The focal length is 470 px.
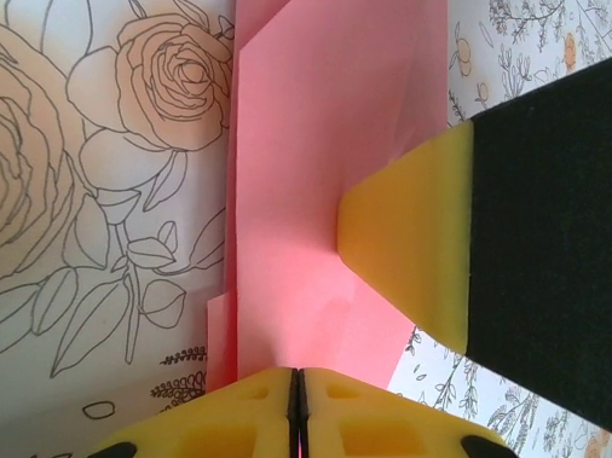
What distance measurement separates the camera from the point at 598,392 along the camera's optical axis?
58 millimetres

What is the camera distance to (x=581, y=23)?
273mm

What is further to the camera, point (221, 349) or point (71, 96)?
point (221, 349)

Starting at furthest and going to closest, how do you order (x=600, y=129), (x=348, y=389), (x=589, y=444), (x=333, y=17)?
(x=589, y=444) > (x=333, y=17) > (x=348, y=389) > (x=600, y=129)

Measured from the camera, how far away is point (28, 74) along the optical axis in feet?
0.229

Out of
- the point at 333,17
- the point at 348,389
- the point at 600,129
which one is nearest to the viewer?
the point at 600,129

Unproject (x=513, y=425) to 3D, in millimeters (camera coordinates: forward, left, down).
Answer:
(208, -90, 85)

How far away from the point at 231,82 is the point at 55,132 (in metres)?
0.038

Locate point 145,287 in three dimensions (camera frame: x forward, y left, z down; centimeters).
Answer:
(8.5, 2.9, 1.1)

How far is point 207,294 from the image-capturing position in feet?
0.309

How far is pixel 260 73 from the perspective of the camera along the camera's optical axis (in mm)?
96

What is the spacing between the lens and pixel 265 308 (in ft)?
0.325

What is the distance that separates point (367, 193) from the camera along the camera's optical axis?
0.097m

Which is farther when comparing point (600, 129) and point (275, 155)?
point (275, 155)

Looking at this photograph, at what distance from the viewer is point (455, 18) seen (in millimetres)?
166

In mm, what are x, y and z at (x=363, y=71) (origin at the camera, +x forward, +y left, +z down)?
(121, -15, -41)

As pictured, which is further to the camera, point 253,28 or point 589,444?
point 589,444

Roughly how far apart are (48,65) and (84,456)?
64mm

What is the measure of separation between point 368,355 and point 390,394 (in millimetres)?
51

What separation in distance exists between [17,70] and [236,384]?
6.1 cm

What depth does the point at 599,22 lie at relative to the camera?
301mm

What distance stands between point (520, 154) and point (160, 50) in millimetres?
64
